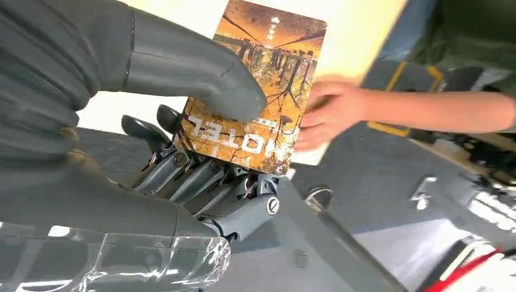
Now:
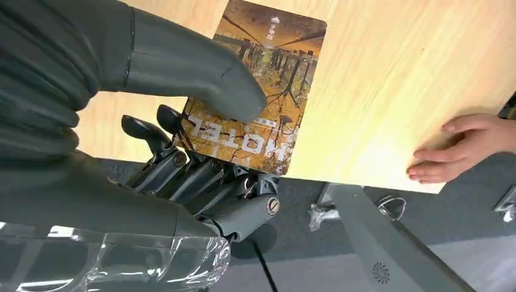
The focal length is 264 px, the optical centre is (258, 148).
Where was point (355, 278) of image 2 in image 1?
[290, 269]
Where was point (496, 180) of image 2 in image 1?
[410, 172]
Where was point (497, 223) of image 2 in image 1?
[411, 211]
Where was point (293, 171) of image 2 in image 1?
hidden
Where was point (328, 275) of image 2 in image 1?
[262, 269]
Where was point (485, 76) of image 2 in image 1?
[342, 43]
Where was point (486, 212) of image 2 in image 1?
[403, 201]
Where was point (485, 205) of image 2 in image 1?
[401, 195]
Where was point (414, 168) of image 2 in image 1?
hidden
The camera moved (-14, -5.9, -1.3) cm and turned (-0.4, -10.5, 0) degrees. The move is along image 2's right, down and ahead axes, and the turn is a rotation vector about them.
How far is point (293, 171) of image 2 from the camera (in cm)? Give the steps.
In image 1: hidden, so can't triangulate
Depth by eye: about 34.0 cm
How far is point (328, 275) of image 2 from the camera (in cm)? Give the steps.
In image 1: (262, 269)
Lens distortion: small
Without the rotation = (262, 269) rotated by (0.4, 10.5, 0) degrees = (311, 269)
Disparity in x = 311 - 328 = -17 px
Pixels from centre = 311 - 258 = 53 px
Depth = (focal length * move right - pixels from centre * move ahead) / disparity = (264 * (-14) - 53 * (-1.3)) / (-17) = (-3696 - (-68.9)) / (-17) = -3627.1 / (-17) = 213.4 cm
